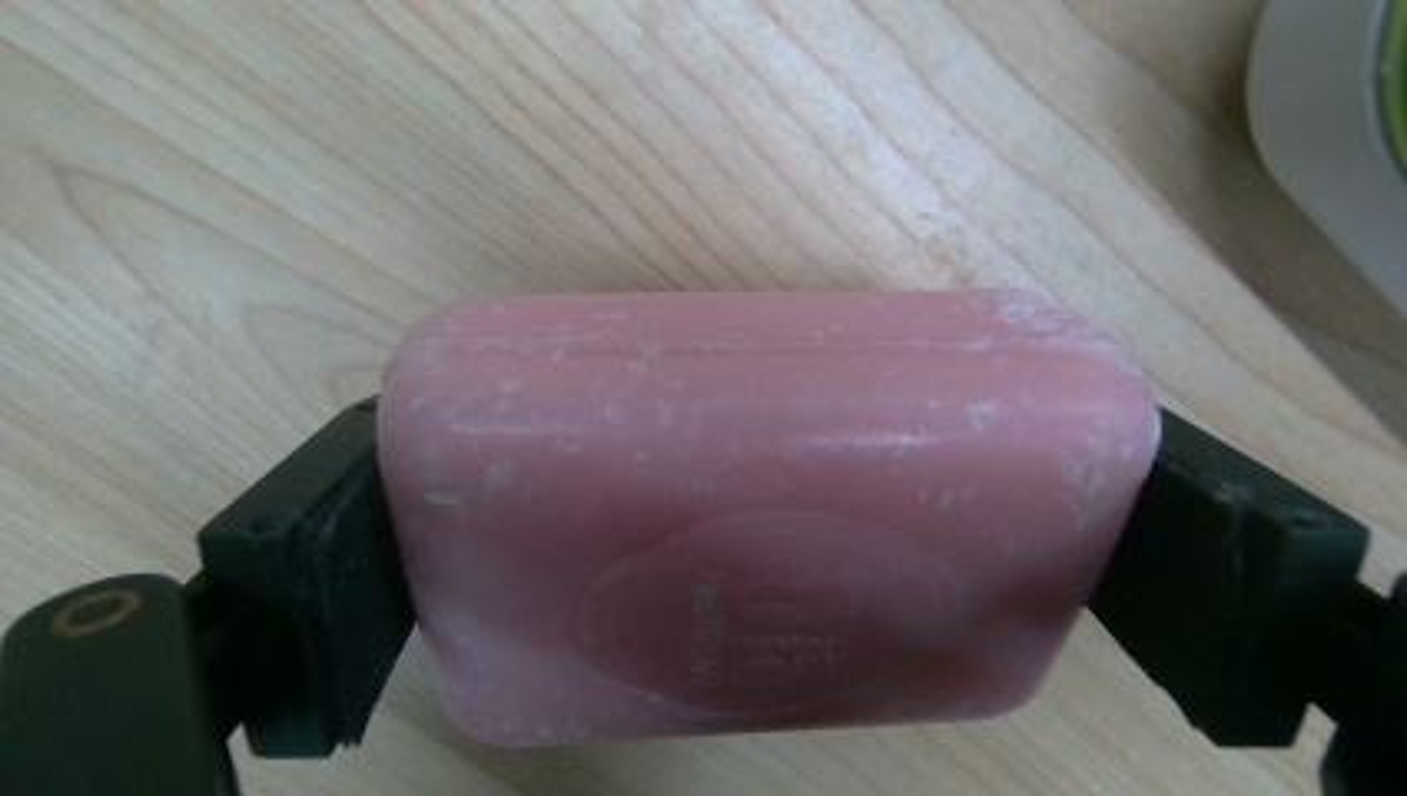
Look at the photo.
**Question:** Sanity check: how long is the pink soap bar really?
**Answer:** Roughly 6.8 cm

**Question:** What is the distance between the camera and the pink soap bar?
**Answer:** Roughly 6.3 cm

